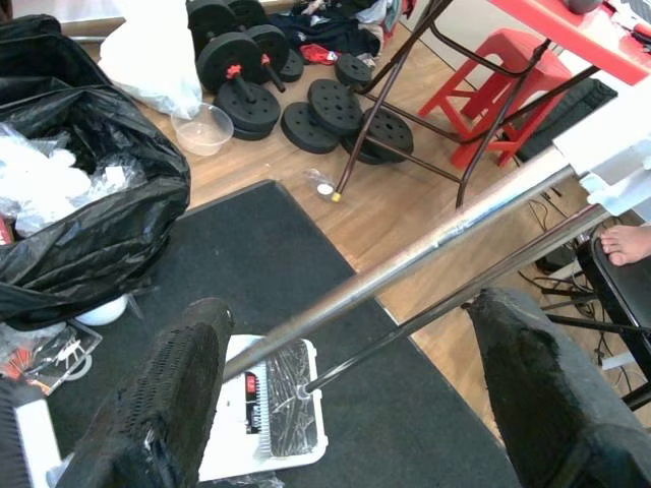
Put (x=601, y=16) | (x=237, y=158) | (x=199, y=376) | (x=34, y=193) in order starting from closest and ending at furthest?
(x=199, y=376) → (x=34, y=193) → (x=601, y=16) → (x=237, y=158)

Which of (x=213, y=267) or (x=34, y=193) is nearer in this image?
(x=34, y=193)

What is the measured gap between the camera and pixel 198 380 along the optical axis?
0.256 ft

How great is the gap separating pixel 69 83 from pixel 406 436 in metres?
1.08

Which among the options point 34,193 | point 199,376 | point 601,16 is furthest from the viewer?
point 601,16

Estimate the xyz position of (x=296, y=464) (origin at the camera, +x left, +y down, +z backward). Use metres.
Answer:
(0.066, 0.443, -0.809)

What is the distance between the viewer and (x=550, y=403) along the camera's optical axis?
6.8 centimetres

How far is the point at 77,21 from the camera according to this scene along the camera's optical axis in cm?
110.5

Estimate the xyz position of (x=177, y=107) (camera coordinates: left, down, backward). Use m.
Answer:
(0.436, -0.381, -1.174)

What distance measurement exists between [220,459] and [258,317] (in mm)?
311

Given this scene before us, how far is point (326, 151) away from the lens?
141.0 cm

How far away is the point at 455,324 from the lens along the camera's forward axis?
49.56 inches

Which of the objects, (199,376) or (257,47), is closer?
(199,376)

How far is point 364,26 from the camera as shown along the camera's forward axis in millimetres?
1767

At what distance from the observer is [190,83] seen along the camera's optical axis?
1.17 meters

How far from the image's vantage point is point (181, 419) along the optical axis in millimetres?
69

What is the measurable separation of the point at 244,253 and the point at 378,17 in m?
1.27

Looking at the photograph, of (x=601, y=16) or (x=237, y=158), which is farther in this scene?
(x=237, y=158)

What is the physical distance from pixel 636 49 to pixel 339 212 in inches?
31.78

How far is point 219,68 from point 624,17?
1047 millimetres

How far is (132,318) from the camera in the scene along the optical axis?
2.803 ft

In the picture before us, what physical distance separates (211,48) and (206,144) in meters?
0.28

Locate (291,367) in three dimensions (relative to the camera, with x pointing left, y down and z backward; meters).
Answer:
(0.081, 0.269, -0.867)
